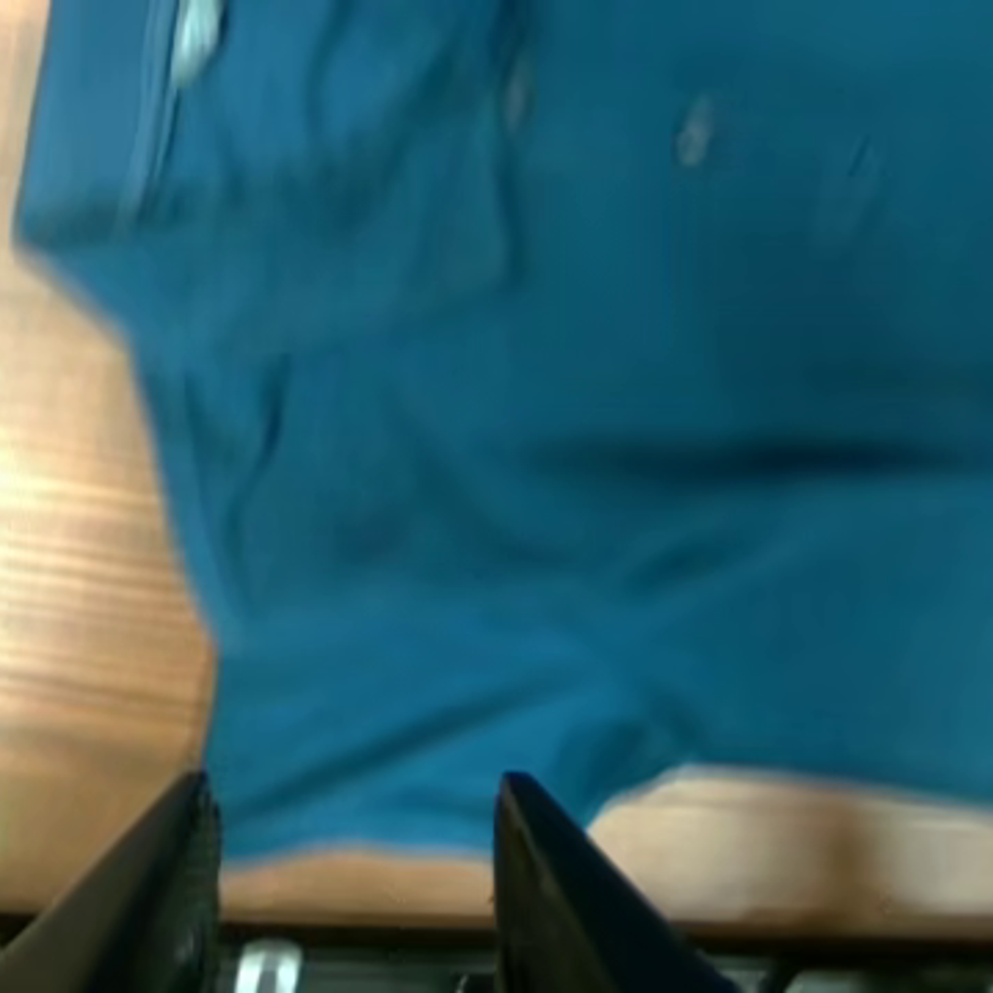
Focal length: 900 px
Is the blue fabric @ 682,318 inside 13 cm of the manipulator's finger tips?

no

